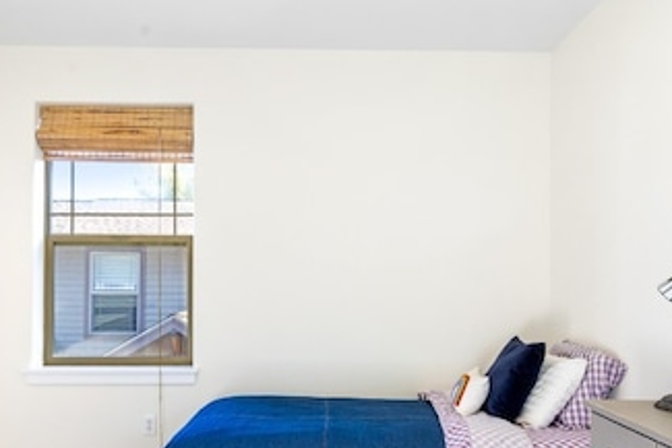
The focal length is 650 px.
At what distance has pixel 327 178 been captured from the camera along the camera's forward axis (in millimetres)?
3811

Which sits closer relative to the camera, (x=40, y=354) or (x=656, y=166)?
(x=656, y=166)

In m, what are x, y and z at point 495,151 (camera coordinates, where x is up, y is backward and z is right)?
(0.41, -3.85, 0.93)

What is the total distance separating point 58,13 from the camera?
11.1ft

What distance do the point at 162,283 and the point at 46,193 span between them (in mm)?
874

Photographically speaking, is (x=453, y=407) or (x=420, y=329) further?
(x=420, y=329)

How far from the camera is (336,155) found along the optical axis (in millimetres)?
3824

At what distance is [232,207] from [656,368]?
2344 mm

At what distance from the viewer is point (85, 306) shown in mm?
3836

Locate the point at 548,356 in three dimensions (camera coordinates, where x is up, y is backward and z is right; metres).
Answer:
(-0.69, -3.29, 1.10)

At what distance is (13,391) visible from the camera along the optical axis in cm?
362

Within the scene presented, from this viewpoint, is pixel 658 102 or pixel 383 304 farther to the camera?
pixel 383 304

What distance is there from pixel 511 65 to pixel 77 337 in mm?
3023

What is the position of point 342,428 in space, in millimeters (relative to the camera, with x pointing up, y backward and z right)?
(-865, -2649, 27)

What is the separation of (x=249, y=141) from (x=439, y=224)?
1.21m

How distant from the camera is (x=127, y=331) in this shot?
12.5 feet

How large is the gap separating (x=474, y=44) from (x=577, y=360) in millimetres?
1871

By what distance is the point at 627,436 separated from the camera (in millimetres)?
1801

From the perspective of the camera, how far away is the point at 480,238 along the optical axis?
149 inches

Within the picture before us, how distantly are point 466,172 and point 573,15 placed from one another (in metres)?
0.98

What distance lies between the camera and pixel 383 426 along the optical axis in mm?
2678
